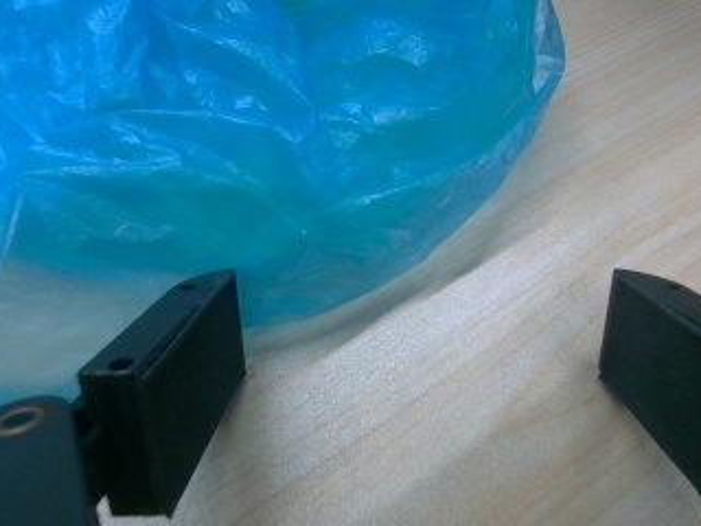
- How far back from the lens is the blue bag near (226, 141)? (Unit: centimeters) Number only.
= 9.2
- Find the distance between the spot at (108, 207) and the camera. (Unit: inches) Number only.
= 3.6
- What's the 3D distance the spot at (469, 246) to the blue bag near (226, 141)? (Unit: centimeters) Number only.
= 6.5
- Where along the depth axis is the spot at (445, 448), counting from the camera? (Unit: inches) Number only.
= 3.8
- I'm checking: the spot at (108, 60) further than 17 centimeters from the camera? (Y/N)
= N
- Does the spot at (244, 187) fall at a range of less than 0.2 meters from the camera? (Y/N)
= Y
